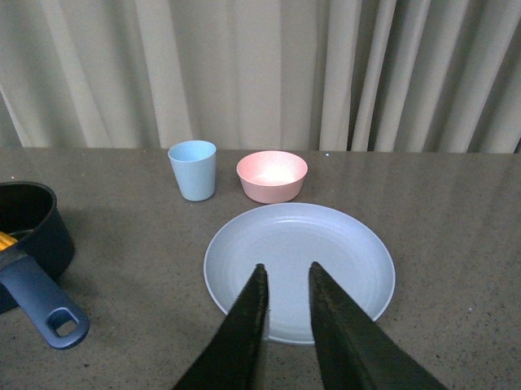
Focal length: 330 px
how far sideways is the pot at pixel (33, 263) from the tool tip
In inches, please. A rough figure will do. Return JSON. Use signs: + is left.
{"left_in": 9}
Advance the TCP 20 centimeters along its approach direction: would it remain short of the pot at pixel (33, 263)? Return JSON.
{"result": false}
